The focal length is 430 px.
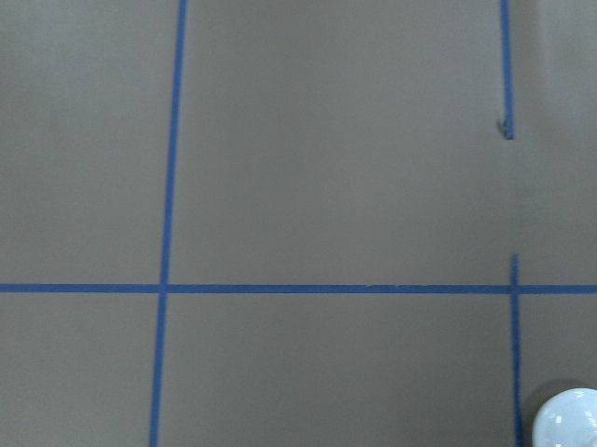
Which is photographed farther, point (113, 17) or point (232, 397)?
point (113, 17)

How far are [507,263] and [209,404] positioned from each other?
0.372 m

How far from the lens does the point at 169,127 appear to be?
51.9cm

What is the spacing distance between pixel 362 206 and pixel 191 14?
1.042 feet

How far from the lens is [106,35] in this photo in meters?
0.536

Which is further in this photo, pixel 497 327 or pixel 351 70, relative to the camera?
pixel 351 70

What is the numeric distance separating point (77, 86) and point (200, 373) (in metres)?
0.376

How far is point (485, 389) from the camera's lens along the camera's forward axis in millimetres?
478

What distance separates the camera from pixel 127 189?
512 millimetres

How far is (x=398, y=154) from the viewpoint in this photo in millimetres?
510

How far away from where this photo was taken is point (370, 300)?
49.1 cm

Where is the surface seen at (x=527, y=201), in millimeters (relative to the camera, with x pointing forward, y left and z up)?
(501, -265, 28)

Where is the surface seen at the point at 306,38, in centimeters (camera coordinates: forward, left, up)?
(53.0, -1.0, 22.9)

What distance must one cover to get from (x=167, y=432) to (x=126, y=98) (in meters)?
0.393

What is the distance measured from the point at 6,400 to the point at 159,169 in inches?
12.38

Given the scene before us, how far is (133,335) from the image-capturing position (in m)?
0.492

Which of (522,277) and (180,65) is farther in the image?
(180,65)

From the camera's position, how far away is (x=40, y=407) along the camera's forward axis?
1.596 feet

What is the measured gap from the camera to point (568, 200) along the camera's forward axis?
0.500 meters

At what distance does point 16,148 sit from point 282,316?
379 mm

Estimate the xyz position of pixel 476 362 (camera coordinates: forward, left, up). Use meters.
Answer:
(0.481, -0.197, -0.153)
